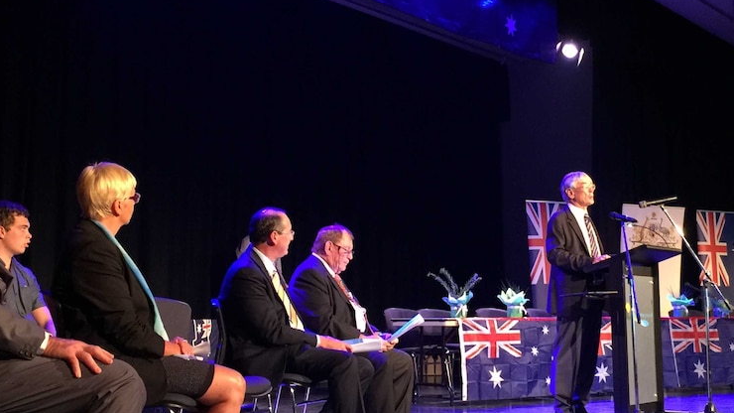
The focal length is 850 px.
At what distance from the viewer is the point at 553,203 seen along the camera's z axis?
991 cm

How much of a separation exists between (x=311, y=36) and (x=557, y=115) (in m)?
3.72

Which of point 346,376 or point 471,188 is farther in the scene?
point 471,188

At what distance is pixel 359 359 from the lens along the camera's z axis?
13.6 feet

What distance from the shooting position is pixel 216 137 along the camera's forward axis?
811cm

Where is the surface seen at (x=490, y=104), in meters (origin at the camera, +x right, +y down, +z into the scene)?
(1.65, -1.36, 11.32)

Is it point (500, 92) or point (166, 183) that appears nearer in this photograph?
point (166, 183)

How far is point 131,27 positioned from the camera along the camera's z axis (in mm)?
7494

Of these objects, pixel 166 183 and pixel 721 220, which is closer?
pixel 166 183

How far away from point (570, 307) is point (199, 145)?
4192 mm

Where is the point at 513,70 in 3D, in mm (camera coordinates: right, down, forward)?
(2001, -1851, 11554)

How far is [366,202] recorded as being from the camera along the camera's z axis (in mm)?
9626

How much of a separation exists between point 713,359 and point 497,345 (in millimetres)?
2479

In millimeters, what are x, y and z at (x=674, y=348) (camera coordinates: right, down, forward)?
(2891, 1336, 7899)

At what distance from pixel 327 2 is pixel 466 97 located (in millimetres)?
2459

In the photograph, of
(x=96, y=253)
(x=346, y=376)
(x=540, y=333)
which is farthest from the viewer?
(x=540, y=333)

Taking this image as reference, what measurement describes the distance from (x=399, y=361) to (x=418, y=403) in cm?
304

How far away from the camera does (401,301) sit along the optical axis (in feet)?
32.4

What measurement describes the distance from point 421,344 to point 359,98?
310cm

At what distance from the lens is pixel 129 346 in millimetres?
2507

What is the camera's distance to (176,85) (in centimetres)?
779

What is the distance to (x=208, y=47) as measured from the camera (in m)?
8.11

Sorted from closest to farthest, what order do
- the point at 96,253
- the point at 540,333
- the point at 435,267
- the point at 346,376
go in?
the point at 96,253, the point at 346,376, the point at 540,333, the point at 435,267
